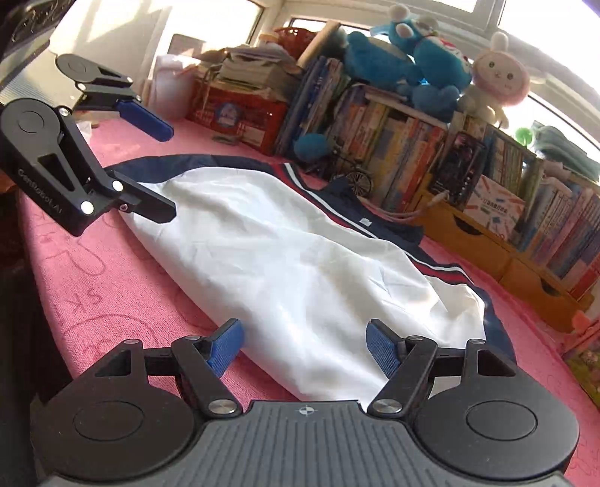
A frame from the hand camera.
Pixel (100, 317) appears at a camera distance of 142 millimeters.
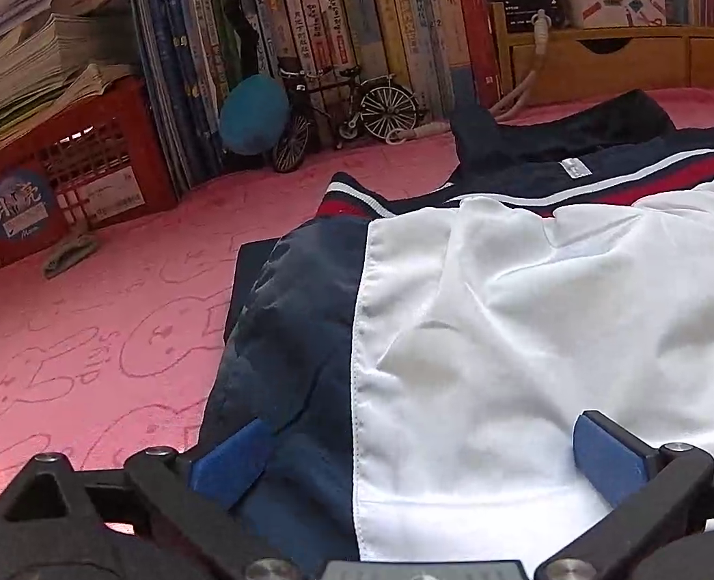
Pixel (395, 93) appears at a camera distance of 495 millimeters.
